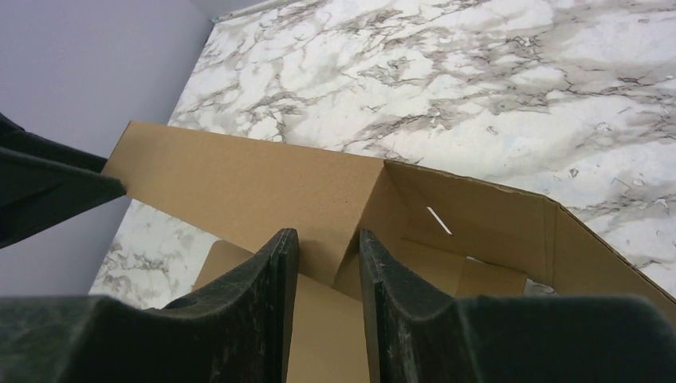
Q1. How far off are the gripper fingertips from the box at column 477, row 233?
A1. 11.6 cm

